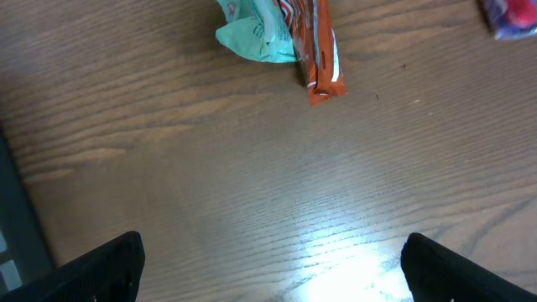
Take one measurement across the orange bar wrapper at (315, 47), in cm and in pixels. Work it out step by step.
Real size ≈ 3.4 cm
Edge pixels: (296, 53), (335, 41)
Size in the image = √((335 − 296)² + (53 − 41)²) = 41 px
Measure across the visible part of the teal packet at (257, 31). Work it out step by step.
Real size ≈ 6.4 cm
Edge pixels: (216, 31), (289, 31)
Size in the image = 289 − 216 = 73 px
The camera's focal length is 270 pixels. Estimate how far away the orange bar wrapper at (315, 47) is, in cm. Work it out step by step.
Depth = focal length × real size / size in the image = 270 × 3.4 / 41 = 22.4 cm
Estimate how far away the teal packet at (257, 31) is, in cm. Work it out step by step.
Depth = focal length × real size / size in the image = 270 × 6.4 / 73 = 23.7 cm
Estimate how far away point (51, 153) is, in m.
0.282
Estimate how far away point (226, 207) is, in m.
0.276
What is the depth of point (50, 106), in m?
0.279
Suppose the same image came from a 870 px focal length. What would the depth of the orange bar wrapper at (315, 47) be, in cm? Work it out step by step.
Depth = focal length × real size / size in the image = 870 × 3.4 / 41 = 72.1 cm
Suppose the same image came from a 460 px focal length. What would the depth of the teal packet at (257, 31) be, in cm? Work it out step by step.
Depth = focal length × real size / size in the image = 460 × 6.4 / 73 = 40.3 cm
